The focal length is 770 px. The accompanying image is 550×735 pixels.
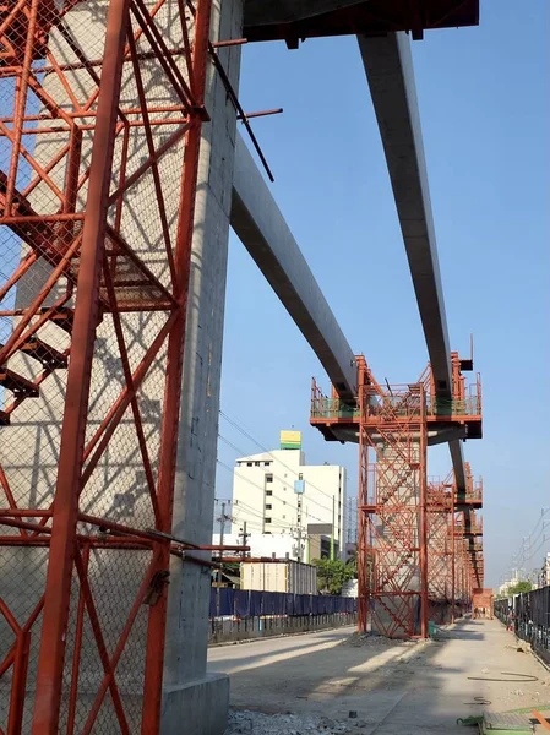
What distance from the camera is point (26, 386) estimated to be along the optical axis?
7.45m

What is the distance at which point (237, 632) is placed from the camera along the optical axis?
3109 centimetres

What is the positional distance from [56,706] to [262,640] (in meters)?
29.6

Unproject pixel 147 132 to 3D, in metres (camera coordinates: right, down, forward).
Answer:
(-1.13, -2.08, 6.84)

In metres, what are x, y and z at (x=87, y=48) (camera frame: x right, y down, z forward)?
(-2.21, -3.76, 9.09)

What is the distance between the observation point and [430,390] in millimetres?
31438

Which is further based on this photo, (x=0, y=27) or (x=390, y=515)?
(x=390, y=515)

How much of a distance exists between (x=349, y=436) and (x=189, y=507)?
26.1 meters

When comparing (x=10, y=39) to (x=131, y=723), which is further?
(x=10, y=39)

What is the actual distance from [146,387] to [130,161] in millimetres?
2609

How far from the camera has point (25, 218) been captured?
6.29 meters

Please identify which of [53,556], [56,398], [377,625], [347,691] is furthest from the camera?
[377,625]

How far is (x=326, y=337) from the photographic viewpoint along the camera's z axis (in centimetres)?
2381

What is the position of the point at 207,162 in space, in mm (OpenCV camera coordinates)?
(-752, -2291, 8602)

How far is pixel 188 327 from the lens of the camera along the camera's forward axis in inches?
324

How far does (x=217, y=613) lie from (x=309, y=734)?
21.8 metres

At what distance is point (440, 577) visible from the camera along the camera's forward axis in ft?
176

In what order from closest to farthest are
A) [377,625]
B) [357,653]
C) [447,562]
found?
1. [357,653]
2. [377,625]
3. [447,562]

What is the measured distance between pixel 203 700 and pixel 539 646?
62.4ft

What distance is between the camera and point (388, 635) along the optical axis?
2922 centimetres

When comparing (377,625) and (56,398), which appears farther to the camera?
(377,625)

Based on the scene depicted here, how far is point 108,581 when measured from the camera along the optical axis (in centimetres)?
752

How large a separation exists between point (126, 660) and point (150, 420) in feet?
7.62
